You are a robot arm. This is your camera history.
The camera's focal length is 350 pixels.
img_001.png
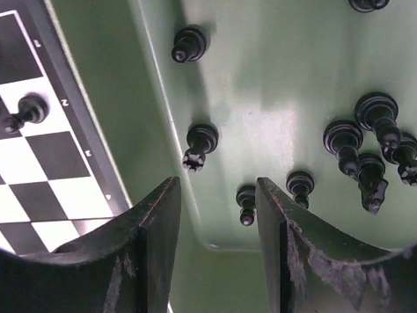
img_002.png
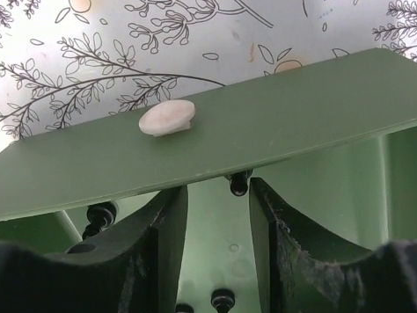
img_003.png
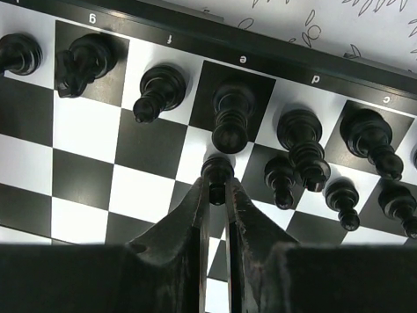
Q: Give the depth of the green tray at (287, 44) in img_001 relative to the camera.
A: about 15.8 centimetres
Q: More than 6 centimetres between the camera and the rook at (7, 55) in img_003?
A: yes
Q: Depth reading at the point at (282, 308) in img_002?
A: about 7.9 centimetres
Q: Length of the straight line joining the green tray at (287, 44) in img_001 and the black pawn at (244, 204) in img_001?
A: about 9.3 centimetres
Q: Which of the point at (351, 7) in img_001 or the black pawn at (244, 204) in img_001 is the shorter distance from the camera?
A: the point at (351, 7) in img_001
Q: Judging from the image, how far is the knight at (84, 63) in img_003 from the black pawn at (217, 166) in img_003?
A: about 7.0 centimetres
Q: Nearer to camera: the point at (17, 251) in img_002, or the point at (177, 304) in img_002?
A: the point at (17, 251) in img_002
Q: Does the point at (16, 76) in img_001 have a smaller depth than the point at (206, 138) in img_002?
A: no
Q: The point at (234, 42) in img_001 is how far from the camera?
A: about 16.2 centimetres
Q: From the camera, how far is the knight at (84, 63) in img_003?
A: about 13.2 centimetres
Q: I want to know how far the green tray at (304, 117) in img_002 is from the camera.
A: about 10.8 centimetres
